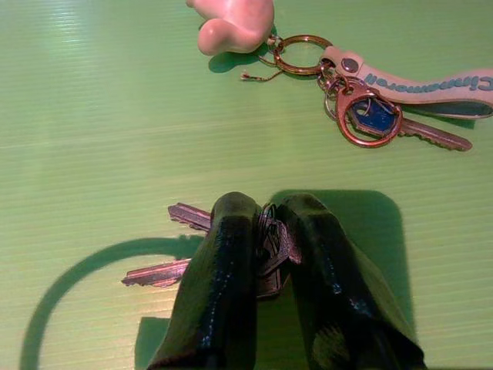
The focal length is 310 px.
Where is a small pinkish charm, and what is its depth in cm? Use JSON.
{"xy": [235, 23], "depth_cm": 12.0}
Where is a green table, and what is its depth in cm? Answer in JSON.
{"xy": [93, 116], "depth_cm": 12.9}
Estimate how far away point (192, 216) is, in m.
0.108
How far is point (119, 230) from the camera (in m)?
0.108
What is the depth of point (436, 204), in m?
0.111
